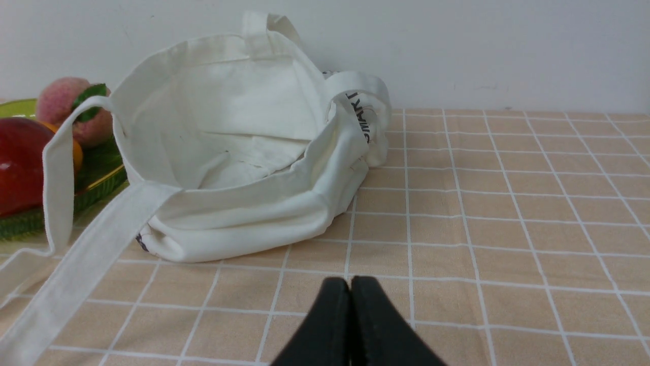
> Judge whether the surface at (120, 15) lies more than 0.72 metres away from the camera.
no
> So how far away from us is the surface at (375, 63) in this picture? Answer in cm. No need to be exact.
56 centimetres, roughly.
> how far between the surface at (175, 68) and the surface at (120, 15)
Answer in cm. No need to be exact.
Estimated: 18 centimetres.
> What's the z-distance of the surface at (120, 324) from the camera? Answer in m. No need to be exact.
The camera is 0.32 metres from the surface at (120, 324).
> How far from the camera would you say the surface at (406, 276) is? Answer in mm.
347 millimetres, roughly.
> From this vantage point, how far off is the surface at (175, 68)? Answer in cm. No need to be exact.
Close to 45 centimetres.
